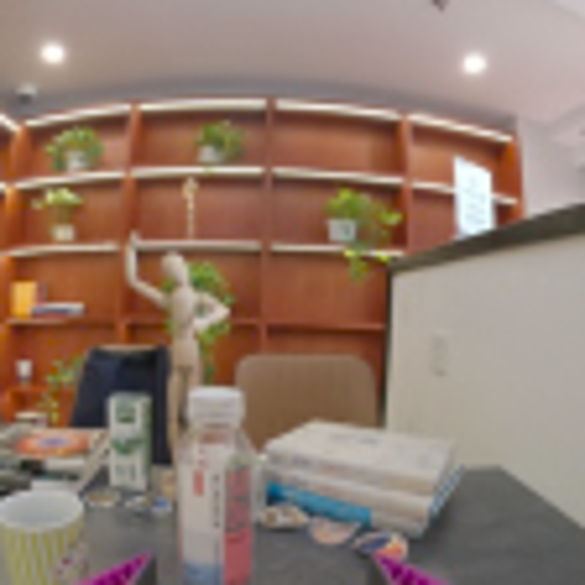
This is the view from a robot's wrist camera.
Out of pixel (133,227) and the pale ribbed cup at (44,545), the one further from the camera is pixel (133,227).
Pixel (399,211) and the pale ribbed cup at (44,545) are 2.50 m apart.
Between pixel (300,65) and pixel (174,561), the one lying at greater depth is pixel (300,65).
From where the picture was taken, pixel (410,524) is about 0.46 m away.
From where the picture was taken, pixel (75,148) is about 2.25 m away.
